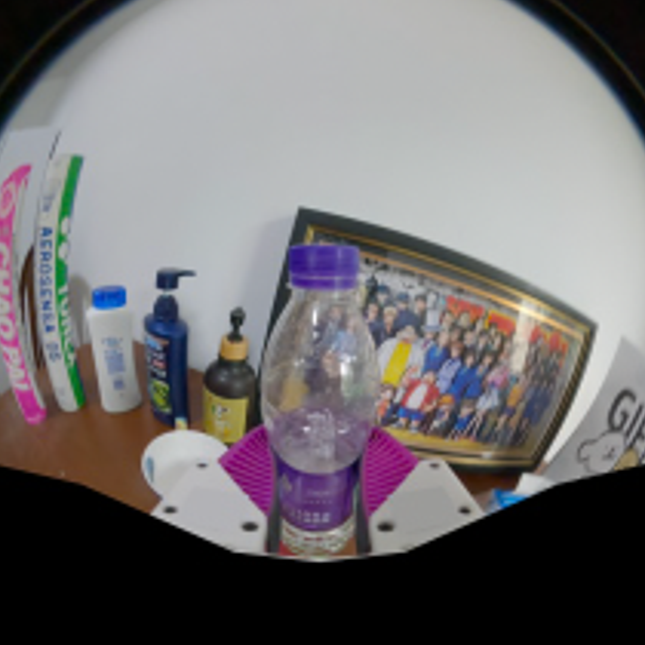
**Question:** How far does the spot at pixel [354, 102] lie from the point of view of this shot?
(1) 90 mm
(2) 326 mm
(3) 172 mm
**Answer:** (2) 326 mm

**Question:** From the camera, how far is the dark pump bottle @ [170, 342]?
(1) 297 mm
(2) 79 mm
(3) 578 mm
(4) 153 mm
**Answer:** (1) 297 mm

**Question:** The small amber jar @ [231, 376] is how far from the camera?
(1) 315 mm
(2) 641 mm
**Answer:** (1) 315 mm

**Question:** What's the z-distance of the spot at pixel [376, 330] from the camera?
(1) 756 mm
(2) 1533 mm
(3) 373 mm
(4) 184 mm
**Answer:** (3) 373 mm

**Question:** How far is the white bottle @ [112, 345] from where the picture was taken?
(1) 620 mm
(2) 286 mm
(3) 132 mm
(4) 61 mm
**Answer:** (2) 286 mm

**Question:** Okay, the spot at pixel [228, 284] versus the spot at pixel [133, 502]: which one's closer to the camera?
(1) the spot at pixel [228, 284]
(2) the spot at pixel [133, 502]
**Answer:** (2) the spot at pixel [133, 502]

